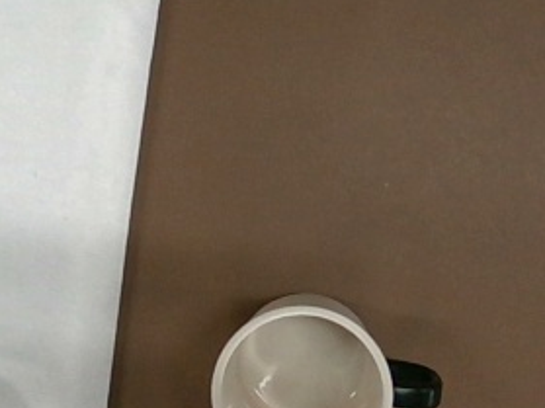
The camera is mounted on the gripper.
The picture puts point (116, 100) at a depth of 479 mm.
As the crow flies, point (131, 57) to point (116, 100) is 28 mm.
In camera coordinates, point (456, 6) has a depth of 465 mm.
